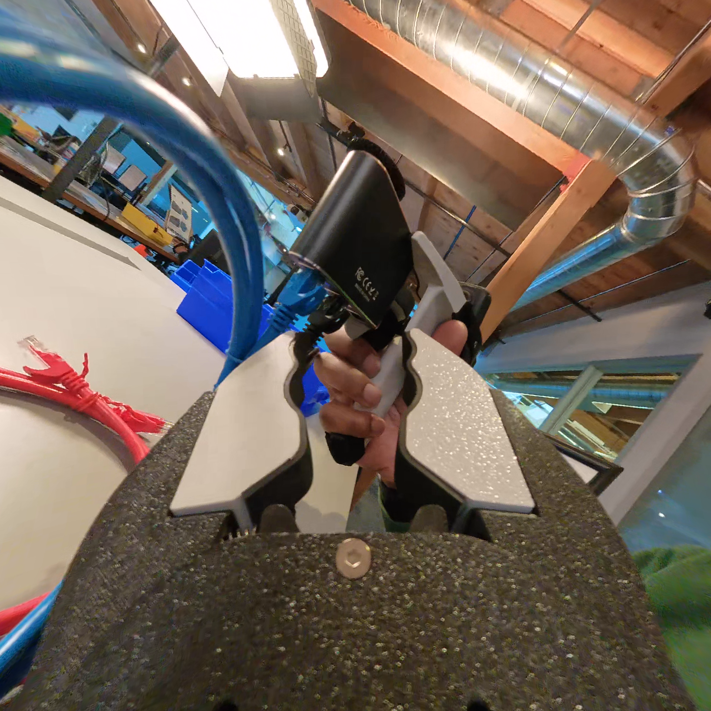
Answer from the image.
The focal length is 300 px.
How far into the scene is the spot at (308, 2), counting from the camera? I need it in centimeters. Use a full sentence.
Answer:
Looking through the camera, the spot at (308, 2) is about 49.6 centimeters away.
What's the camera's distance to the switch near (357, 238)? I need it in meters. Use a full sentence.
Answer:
The switch near (357, 238) is at a depth of 0.129 meters.
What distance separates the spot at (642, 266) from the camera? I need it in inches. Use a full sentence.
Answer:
The range from the camera to the spot at (642, 266) is 113.7 inches.
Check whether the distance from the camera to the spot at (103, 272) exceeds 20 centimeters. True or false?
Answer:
true
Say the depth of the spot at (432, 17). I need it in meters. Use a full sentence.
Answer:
In camera coordinates, the spot at (432, 17) has a depth of 1.560 meters.
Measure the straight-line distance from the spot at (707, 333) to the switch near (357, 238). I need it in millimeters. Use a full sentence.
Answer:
The actual distance between the spot at (707, 333) and the switch near (357, 238) is close to 2970 millimeters.
